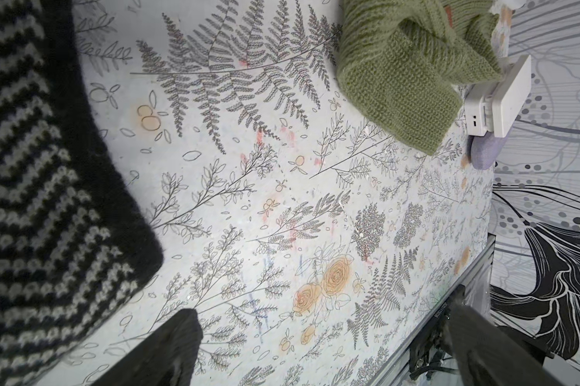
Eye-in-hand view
Rotate the picture 90 degrees clockwise: which edge, top or bottom, is the black-and-white patterned knit now closer to? top
Sorting detections by x ascending, would the black-and-white patterned knit come after or before an object sitting exactly at the image centre? before
